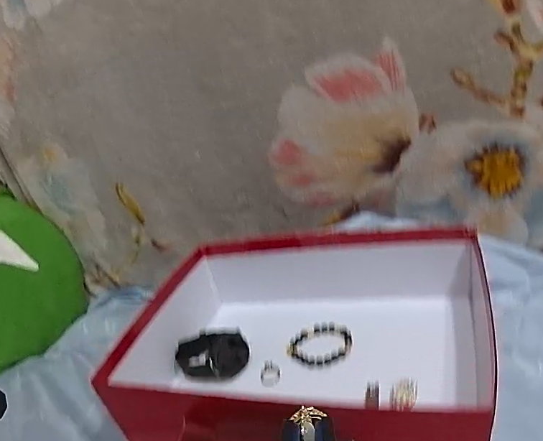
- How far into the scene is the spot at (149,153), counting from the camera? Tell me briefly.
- About 56.2 centimetres from the camera.
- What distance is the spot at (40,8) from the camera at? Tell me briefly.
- That's 49.2 centimetres.
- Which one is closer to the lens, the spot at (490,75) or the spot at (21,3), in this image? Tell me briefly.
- That would be the spot at (490,75).
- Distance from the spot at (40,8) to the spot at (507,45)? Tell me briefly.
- About 55.3 centimetres, straight-line.
